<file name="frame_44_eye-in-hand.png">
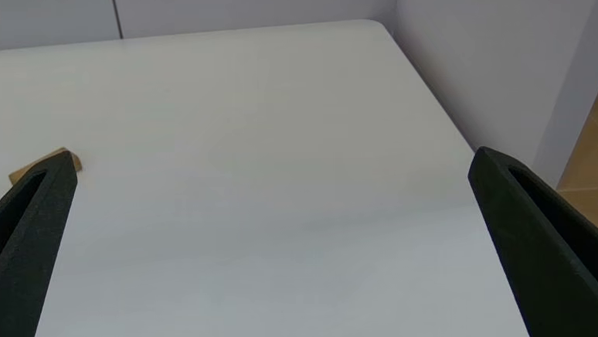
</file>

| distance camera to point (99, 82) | 0.57 m. |
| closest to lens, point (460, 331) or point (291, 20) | Point (460, 331). |
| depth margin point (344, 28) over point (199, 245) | 0.33 m. |
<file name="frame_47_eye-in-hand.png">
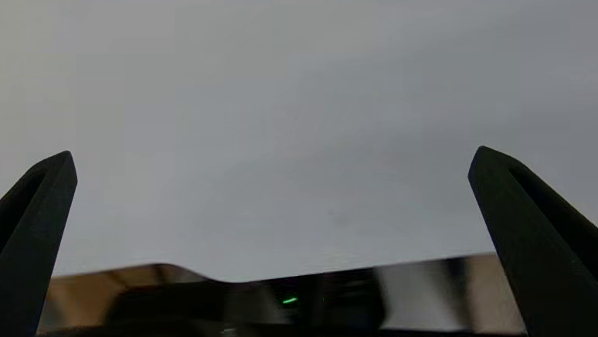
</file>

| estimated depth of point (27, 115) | 0.35 m. |
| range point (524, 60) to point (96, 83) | 0.26 m. |
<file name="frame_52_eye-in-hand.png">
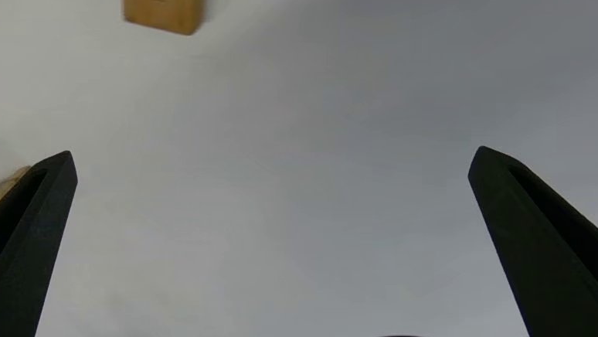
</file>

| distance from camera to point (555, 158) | 0.25 m. |
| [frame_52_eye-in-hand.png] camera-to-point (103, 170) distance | 0.28 m. |
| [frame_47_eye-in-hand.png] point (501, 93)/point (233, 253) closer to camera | Point (501, 93). |
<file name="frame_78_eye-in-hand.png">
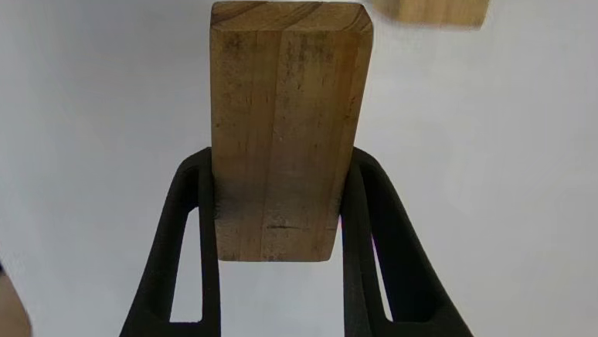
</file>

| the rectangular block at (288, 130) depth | 0.11 m. |
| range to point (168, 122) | 0.21 m. |
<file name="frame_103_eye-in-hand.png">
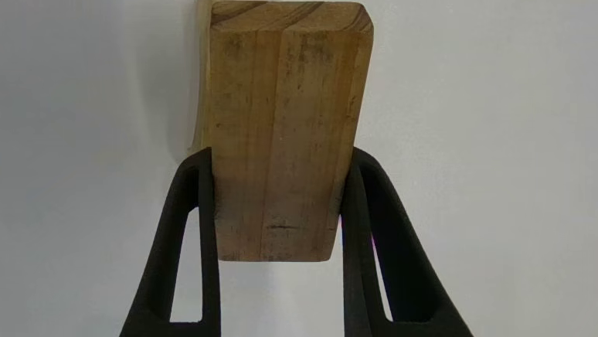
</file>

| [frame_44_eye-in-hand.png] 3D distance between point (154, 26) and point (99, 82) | 0.14 m. |
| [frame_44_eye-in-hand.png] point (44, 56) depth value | 0.64 m. |
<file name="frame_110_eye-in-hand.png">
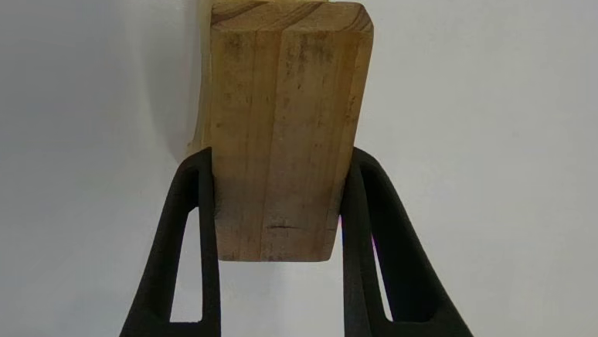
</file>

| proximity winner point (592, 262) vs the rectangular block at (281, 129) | The rectangular block at (281, 129). |
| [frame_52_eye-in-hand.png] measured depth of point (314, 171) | 0.27 m. |
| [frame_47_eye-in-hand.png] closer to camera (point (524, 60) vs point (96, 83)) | Point (524, 60). |
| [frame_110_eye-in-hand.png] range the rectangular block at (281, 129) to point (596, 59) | 0.17 m. |
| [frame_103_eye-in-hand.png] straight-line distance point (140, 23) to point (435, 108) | 0.12 m. |
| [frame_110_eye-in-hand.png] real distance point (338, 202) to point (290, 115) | 0.03 m. |
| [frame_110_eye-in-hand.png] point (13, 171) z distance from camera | 0.15 m. |
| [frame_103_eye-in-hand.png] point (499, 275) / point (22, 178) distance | 0.22 m. |
